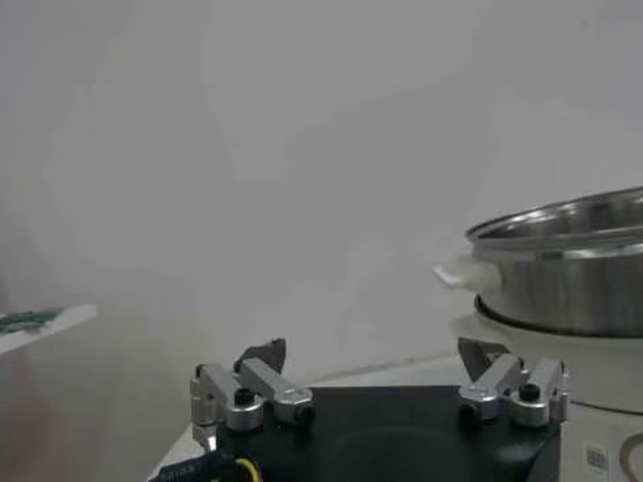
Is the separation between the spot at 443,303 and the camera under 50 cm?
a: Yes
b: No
b

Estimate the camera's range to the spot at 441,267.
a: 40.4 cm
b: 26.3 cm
a

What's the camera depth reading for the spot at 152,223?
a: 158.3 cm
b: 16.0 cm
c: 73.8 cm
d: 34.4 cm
c

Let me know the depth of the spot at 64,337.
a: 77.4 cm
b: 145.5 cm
a

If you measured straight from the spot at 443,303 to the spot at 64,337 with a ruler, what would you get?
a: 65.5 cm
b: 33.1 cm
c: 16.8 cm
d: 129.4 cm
a

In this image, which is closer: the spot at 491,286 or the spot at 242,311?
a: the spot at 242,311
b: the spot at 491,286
b

